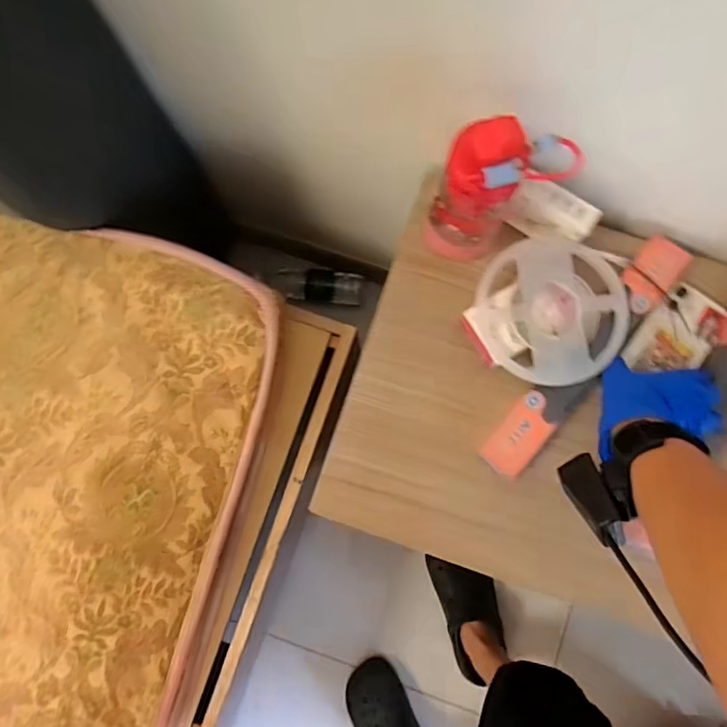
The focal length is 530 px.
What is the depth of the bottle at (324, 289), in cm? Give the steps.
Edge pixels: (273, 283), (362, 289)
Actual span ~ 18.7 cm
Apparent span = sqrt((362 - 273)**2 + (289 - 283)**2) = 89 px
Depth = focal length * actual span / apparent span = 530 * 18.7 / 89 = 111.4 cm
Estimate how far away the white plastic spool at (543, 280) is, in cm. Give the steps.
Edge pixels: (472, 305), (629, 305)
Actual span ~ 16.1 cm
Apparent span = 629 - 472 = 157 px
Depth = focal length * actual span / apparent span = 530 * 16.1 / 157 = 54.4 cm
